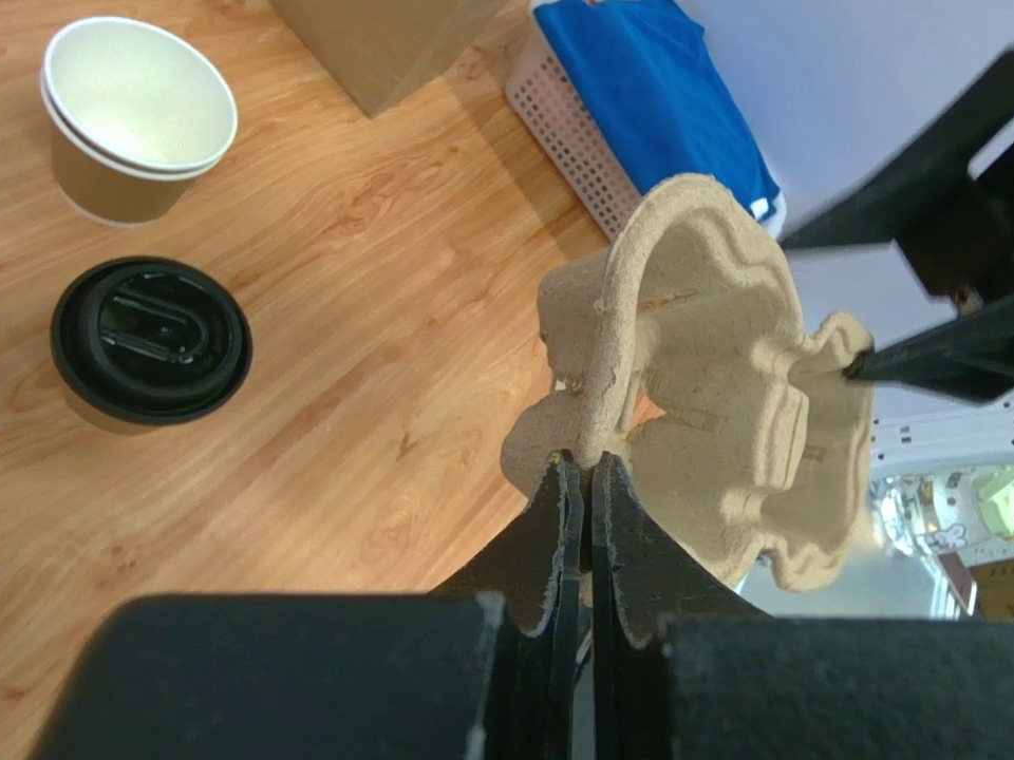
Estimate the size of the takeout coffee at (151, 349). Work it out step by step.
Actual size ≈ 8.5 cm
Edges: (151, 258), (151, 425)
Size in pixels = 425 - 258 = 167 px
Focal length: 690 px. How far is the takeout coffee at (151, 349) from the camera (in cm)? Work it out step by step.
Depth = focal length × actual size / size in pixels = 690 × 8.5 / 167 = 35.1 cm
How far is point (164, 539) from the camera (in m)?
0.404
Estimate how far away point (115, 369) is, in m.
0.321
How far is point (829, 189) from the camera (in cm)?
85.3
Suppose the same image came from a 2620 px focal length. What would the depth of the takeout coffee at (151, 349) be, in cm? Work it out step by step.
Depth = focal length × actual size / size in pixels = 2620 × 8.5 / 167 = 133.4 cm
